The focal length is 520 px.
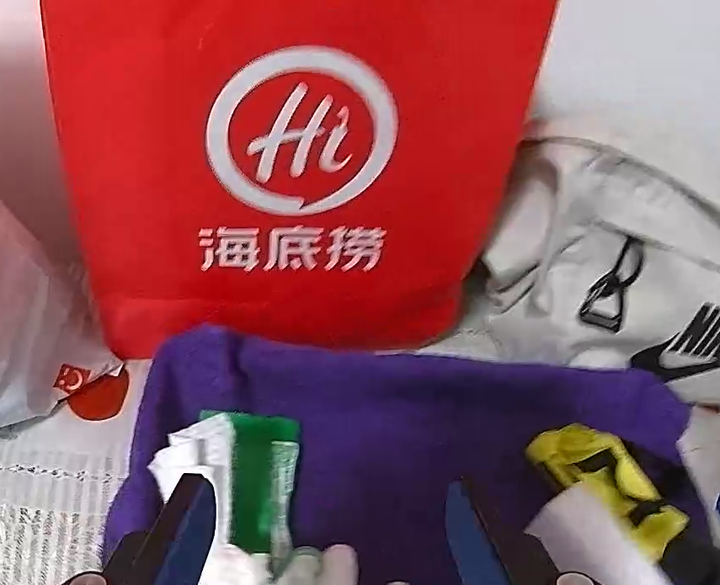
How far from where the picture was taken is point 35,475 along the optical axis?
23.3cm

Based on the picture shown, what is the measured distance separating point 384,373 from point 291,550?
114mm

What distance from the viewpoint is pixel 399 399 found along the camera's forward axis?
30.7cm

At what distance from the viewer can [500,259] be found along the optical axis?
0.331m

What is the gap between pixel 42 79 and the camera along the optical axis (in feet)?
0.872

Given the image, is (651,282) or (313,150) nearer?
(313,150)

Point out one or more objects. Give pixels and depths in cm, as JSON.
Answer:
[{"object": "purple cloth", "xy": [407, 417], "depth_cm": 30.7}, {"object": "red paper bag", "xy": [290, 106], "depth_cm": 21.5}, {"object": "yellow-black sock", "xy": [608, 477], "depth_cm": 27.9}, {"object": "white Nike bag", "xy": [658, 273], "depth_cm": 30.2}, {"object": "white sponge block", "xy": [600, 544], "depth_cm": 21.0}, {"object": "green packet", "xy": [264, 486], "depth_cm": 25.2}]

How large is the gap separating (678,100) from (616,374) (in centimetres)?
27.5

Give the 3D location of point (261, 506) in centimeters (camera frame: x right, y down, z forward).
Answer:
(-5.0, 10.8, 24.3)

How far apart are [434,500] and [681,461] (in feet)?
0.573

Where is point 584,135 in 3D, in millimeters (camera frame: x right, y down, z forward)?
(135, -97, 282)

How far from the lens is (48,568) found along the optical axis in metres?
0.199

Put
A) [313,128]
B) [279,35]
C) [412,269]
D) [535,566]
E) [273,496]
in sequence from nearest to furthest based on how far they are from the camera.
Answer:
[535,566], [279,35], [313,128], [273,496], [412,269]

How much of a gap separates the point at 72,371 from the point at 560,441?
0.994 feet

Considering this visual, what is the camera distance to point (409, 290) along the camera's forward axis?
1.011 feet

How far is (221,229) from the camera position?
9.95 inches

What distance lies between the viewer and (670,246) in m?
0.296

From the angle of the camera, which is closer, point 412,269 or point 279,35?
point 279,35
